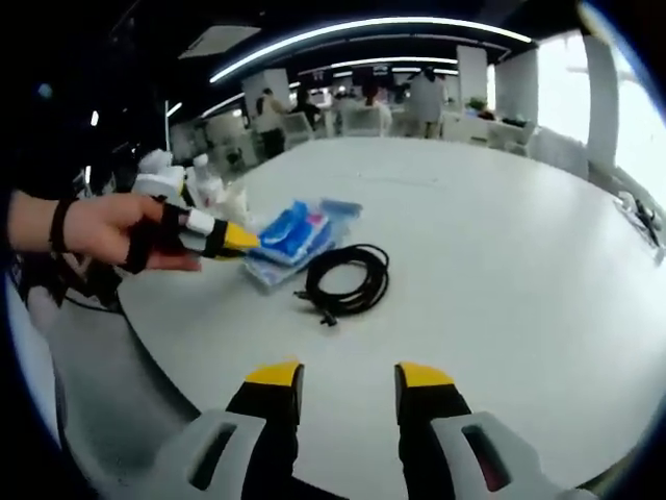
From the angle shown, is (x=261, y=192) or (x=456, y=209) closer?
(x=456, y=209)

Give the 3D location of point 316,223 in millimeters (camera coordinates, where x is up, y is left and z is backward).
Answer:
(61, 45, -368)

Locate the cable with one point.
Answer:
[349, 280]

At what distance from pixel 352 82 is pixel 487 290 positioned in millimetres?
3432

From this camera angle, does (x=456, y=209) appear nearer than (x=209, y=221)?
No

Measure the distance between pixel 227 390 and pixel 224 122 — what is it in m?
4.756

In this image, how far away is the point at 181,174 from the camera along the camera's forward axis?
0.689 feet

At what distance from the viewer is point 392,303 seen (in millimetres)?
248

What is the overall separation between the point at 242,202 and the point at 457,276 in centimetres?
39.3

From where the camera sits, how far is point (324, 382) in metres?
0.188

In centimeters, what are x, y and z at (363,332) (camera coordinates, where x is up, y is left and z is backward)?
(-7.8, -2.2, -22.5)

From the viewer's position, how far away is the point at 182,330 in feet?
0.807

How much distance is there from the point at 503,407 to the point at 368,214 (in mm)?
369

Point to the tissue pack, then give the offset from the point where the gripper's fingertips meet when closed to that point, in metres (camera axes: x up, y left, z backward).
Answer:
(297, 232), offset (0.098, 0.085, -0.218)

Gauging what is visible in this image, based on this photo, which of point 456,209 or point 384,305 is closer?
point 384,305

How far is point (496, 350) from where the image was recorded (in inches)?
6.98

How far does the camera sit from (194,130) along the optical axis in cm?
321.6

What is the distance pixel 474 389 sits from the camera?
0.155 metres

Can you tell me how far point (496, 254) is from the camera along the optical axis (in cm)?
28.1
